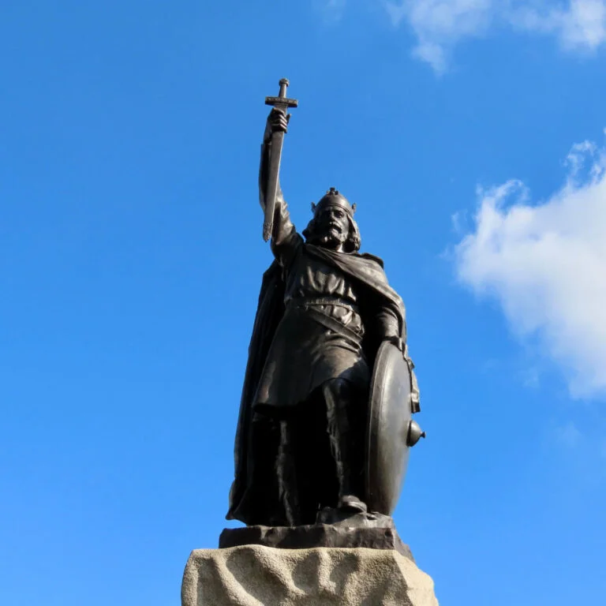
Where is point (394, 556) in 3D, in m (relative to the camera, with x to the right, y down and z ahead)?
(0.48, 1.34, 4.88)

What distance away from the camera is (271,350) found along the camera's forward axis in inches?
241

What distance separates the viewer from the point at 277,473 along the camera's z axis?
5.89m

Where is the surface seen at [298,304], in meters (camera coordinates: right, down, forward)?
(-0.03, 0.01, 6.24)

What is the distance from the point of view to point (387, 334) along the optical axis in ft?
20.1

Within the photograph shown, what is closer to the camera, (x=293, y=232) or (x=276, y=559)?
(x=276, y=559)

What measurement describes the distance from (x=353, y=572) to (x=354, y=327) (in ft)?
5.91

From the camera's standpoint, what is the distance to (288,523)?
5773 mm

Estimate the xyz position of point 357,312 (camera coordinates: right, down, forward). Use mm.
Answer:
(368, 62, 6289)

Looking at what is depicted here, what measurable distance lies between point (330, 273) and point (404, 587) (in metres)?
2.34

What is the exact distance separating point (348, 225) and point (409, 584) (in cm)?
292

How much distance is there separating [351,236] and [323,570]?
9.11ft

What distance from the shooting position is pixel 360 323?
6.27m

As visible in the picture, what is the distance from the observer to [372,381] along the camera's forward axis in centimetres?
554

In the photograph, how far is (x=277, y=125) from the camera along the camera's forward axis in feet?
21.2

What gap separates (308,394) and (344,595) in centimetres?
136

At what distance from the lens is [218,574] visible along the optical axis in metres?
5.04

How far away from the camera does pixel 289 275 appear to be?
6516 mm

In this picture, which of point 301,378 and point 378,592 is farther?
point 301,378

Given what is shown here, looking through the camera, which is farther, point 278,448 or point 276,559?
point 278,448

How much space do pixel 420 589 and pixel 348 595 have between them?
16.6 inches
